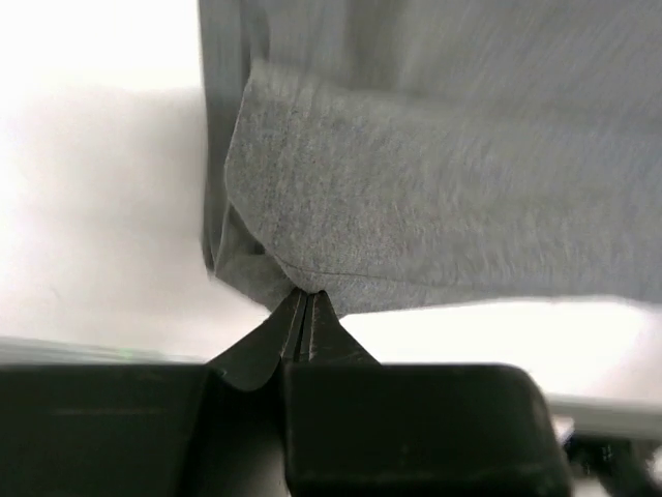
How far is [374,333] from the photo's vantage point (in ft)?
1.073

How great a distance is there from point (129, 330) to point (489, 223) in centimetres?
26.5

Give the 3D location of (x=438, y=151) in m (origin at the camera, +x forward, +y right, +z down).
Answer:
(0.253, 0.071, -0.061)

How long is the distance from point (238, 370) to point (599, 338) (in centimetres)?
45.0

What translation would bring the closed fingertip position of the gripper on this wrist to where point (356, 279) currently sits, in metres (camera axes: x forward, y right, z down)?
(0.121, 0.026, 0.003)

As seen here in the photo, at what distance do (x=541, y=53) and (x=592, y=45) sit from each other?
3.2cm

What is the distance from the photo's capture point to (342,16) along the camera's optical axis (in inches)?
8.06

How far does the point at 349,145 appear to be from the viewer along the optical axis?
0.239m

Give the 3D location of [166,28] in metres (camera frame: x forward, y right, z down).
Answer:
(0.196, -0.079, -0.109)

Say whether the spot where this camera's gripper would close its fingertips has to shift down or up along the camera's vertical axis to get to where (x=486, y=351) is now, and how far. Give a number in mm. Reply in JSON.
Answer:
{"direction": "down", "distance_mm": 79}

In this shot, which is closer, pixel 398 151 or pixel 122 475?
pixel 122 475

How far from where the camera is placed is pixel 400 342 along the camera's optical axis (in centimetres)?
34.0

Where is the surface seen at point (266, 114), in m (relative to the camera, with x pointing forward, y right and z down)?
(0.223, -0.033, -0.075)

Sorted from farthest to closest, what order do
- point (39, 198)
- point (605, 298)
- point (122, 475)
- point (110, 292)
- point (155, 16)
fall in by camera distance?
point (605, 298) → point (110, 292) → point (39, 198) → point (155, 16) → point (122, 475)

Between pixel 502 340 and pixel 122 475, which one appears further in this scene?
pixel 502 340

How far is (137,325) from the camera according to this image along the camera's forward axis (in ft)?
0.924

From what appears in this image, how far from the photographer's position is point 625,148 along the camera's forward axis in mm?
279

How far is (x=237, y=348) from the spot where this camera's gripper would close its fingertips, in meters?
0.062

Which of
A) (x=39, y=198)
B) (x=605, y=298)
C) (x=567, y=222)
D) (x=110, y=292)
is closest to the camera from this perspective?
(x=39, y=198)

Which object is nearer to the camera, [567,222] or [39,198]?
[39,198]

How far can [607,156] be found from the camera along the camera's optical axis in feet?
0.919

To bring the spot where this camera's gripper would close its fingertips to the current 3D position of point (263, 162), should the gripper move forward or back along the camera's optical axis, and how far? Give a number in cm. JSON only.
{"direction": "forward", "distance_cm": 8.4}

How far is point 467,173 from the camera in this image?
0.263m

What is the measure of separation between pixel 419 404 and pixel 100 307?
287 millimetres

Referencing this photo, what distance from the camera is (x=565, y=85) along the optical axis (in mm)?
250

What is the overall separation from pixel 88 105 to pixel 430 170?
7.80 inches

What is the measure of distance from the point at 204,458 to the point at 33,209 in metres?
0.246
